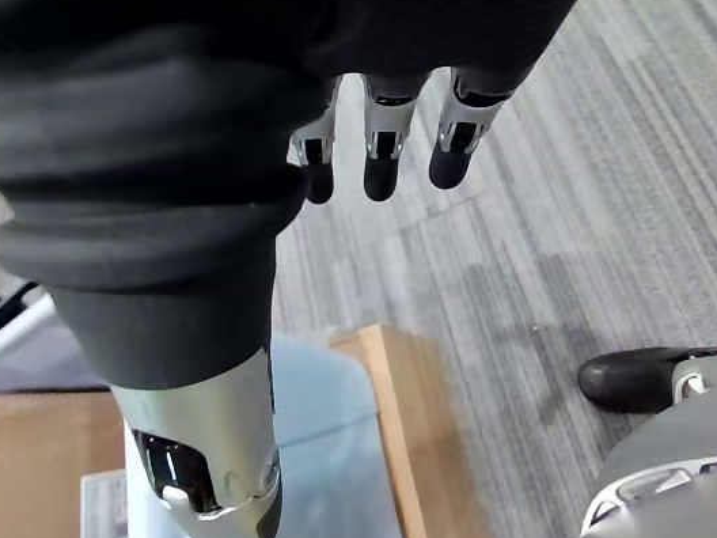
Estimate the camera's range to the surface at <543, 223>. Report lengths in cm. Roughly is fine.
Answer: Close to 59 centimetres.
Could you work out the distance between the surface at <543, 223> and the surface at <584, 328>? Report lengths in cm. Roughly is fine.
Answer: It comes to 15 centimetres.
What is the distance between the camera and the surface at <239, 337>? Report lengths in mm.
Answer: Around 67 millimetres.
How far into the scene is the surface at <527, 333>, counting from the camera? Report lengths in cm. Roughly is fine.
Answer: Estimated at 57 centimetres.
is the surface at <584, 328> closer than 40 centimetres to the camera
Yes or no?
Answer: no
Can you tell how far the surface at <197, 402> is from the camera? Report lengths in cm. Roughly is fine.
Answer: It's 7 centimetres away.
